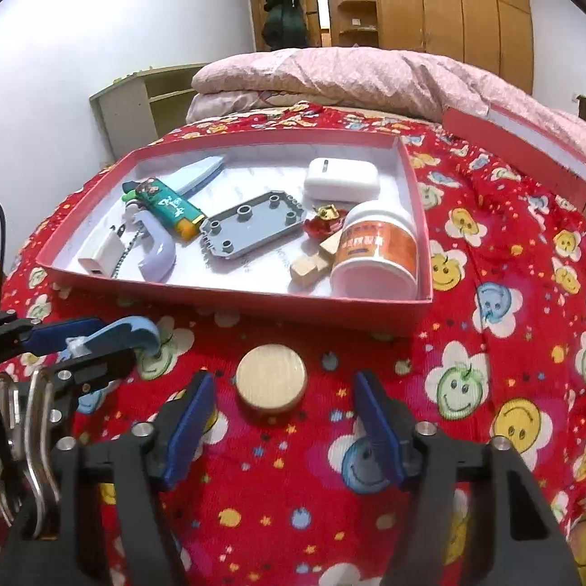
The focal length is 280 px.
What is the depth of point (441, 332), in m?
0.127
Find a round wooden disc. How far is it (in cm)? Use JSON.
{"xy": [271, 377], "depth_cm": 11.6}
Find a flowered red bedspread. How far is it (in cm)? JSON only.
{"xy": [263, 499], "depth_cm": 9.5}
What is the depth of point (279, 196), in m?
0.191
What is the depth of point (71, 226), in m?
0.193
